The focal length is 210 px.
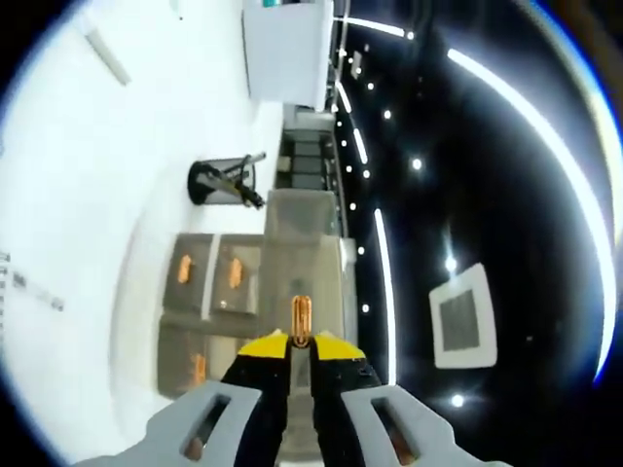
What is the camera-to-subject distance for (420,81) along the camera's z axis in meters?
2.34

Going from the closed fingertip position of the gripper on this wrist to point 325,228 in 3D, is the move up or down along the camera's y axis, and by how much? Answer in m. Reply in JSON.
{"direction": "up", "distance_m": 0.065}

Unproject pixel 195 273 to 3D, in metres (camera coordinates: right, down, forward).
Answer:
(-0.136, 0.041, 0.227)

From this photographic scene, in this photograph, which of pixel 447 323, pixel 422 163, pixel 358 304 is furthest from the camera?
pixel 358 304

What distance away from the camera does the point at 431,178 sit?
2558 millimetres

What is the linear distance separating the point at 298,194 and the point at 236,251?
11.8 cm

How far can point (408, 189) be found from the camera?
124.62 inches

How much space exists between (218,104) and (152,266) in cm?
34.9

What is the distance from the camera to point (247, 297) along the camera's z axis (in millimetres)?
217

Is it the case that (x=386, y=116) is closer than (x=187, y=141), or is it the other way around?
(x=187, y=141)

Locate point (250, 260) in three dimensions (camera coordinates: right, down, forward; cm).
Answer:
(-6.5, 2.3, 23.8)

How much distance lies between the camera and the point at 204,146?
1.059 feet

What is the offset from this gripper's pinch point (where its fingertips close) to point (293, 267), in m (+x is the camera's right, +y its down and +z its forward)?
(-0.020, -0.036, 0.019)

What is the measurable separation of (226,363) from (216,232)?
30.1cm

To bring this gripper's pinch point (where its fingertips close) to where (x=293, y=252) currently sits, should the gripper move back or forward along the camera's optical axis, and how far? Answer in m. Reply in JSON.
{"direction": "forward", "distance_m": 0.023}

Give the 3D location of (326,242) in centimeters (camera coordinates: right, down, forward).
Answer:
(1.6, 0.2, 15.4)

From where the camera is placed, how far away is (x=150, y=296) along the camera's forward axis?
0.19 m

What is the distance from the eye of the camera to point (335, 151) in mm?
5758

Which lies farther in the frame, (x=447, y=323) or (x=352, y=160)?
(x=352, y=160)

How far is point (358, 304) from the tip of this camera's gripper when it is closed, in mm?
5392

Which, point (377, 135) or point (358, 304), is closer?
point (377, 135)

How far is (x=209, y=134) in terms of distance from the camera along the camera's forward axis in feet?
1.09

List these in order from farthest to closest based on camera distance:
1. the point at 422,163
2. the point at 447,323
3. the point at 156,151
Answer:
the point at 422,163, the point at 447,323, the point at 156,151

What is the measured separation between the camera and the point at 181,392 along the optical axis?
159 mm

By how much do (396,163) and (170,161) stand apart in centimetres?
398.7

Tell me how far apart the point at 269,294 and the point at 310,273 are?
0.106ft

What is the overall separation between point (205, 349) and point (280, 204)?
0.18 metres
